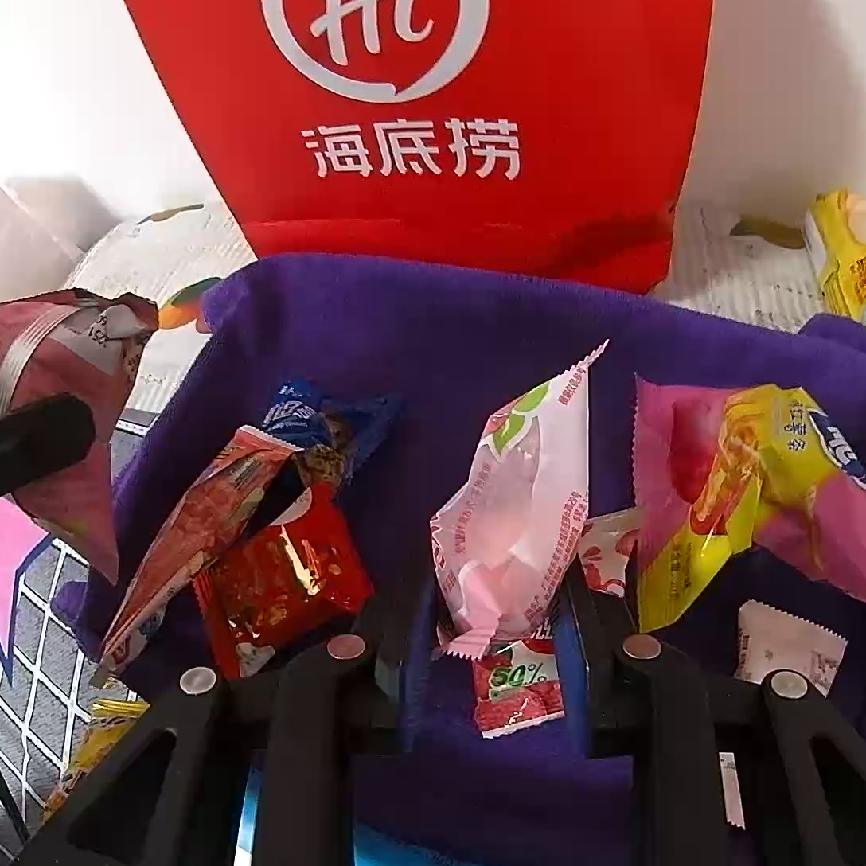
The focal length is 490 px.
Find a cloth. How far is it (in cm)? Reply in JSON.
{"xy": [421, 334], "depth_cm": 21.3}
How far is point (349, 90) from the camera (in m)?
0.15
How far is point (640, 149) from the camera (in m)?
0.15
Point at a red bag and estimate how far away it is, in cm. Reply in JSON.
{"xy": [421, 79], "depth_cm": 13.9}
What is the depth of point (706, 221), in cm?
26.9
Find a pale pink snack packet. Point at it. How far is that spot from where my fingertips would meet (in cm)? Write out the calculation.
Where the fingertips would meet: pixel (497, 564), depth ≈ 12.9 cm
Pale pink snack packet: pixel (524, 509), depth ≈ 9.6 cm
Forward = object depth - fingertip depth = 9.6 - 12.9 = -3.3 cm
Right of the fingertips ≈ 0.5 cm
Down from the fingertips ≈ -2.1 cm
Straight-line distance = sqrt(forward^2 + right^2 + down^2) = sqrt((-3.3)^2 + 0.5^2 + (-2.1)^2) = 3.9 cm
